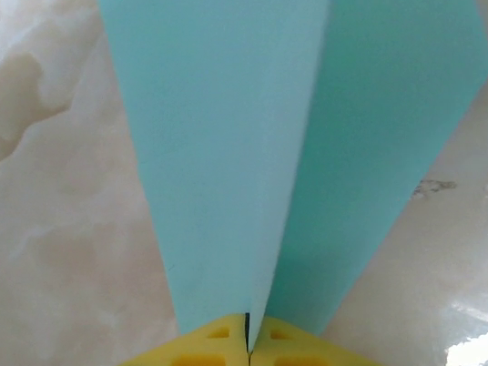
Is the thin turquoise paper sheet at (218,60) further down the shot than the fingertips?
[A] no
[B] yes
A

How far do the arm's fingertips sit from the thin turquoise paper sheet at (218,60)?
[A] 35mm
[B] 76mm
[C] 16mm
B

